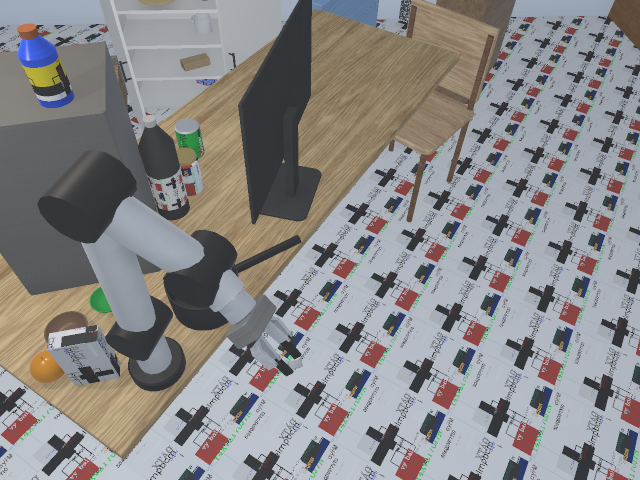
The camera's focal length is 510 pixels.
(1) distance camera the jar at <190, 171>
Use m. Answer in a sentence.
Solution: It's 1.42 metres away.
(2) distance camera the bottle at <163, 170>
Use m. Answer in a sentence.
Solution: It's 1.30 metres away.
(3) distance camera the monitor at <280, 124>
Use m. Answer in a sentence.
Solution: It's 1.28 metres away.
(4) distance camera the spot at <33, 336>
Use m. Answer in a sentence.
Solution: It's 1.19 metres away.
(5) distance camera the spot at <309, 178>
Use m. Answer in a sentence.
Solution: It's 1.54 metres away.
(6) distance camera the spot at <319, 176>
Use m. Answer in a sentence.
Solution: It's 1.55 metres away.
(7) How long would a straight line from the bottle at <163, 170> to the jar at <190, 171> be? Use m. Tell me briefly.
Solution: Estimated: 0.13 metres.
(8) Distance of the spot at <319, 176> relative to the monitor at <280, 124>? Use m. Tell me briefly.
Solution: Approximately 0.30 metres.
